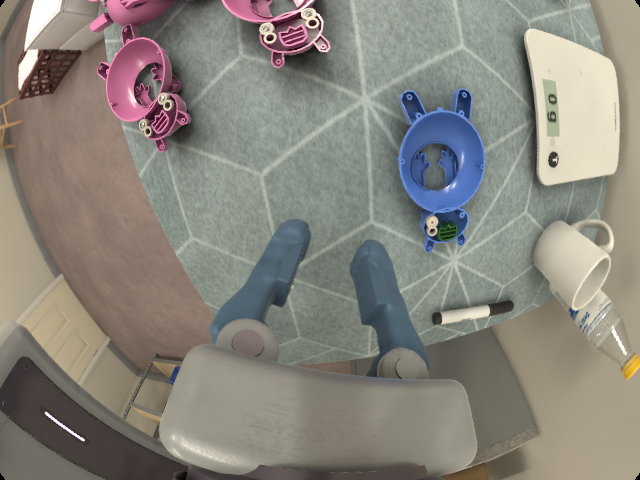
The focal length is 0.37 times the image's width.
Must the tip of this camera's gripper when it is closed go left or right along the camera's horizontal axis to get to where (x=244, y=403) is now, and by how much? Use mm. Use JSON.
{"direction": "left", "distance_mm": 20}

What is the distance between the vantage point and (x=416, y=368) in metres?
0.066

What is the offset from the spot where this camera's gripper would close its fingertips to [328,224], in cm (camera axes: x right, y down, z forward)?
(0.2, -1.9, 10.4)

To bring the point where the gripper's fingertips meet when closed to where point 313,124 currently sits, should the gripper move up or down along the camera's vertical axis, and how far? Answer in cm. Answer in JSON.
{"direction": "up", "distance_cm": 10.0}

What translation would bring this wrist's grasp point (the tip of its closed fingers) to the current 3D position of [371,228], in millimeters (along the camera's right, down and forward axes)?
(44, -15, 104)

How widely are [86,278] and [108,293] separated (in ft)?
0.954

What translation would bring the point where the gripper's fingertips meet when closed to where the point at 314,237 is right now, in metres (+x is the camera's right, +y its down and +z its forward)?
(-0.011, -0.007, 0.112)

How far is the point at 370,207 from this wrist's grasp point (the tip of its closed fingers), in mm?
108

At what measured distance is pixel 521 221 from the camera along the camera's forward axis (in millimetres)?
212

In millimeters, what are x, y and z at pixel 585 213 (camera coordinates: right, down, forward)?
(397, -40, 194)

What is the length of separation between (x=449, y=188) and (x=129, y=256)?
1591 mm

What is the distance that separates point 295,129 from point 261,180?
0.183 feet

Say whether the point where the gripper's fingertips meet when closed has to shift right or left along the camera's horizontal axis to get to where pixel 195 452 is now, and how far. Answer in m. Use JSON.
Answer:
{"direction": "left", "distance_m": 0.027}

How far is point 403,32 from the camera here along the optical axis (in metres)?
0.137

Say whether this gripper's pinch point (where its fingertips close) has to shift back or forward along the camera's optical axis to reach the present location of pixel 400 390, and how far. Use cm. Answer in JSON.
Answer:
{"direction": "back", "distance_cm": 7.8}

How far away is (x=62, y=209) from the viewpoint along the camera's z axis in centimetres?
98.4

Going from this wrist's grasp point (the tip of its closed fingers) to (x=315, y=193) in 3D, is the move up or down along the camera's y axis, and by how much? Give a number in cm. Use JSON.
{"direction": "up", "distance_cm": 4.6}

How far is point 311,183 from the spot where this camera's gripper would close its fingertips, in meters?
0.102

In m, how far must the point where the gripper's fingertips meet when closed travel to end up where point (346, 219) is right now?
0.105

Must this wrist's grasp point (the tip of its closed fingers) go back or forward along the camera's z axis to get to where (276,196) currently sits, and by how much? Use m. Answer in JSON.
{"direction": "forward", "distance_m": 0.093}
